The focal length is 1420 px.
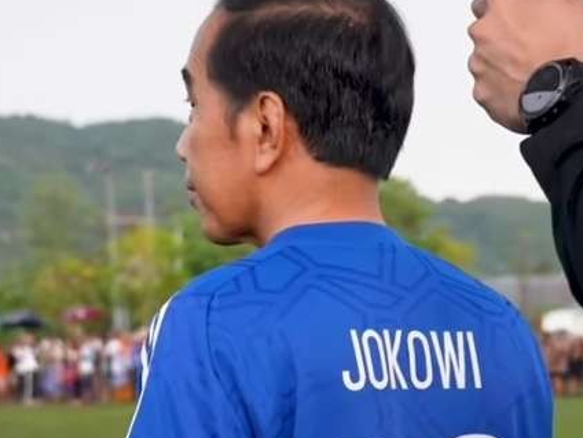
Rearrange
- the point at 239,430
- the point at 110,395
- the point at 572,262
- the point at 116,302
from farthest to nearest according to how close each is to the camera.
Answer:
the point at 116,302, the point at 110,395, the point at 239,430, the point at 572,262

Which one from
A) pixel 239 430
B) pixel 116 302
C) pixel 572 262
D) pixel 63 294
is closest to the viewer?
pixel 572 262

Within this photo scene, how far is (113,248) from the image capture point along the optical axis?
6957 centimetres

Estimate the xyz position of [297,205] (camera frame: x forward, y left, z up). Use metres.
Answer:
(2.43, -0.01, 0.02)

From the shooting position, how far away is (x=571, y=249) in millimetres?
1505

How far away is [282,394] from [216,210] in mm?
424

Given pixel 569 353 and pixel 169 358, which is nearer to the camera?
pixel 169 358

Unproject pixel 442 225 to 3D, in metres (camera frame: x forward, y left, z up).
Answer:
(79.74, -8.35, -0.36)

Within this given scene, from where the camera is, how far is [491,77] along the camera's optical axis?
164 centimetres

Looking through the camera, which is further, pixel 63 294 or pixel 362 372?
pixel 63 294

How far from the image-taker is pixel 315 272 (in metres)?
2.34

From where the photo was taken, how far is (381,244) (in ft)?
8.00

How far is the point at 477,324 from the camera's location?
2482mm

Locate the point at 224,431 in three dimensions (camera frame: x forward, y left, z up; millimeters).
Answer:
(2138, 101, -321)

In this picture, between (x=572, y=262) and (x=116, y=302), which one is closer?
(x=572, y=262)

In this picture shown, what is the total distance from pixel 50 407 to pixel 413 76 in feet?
114

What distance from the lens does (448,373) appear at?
93.7 inches

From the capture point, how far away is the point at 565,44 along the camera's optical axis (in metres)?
1.62

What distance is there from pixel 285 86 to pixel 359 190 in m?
0.23

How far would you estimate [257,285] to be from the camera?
228 cm

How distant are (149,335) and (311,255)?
0.30 metres

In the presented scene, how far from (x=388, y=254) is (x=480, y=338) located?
221 mm

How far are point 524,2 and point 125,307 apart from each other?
206ft
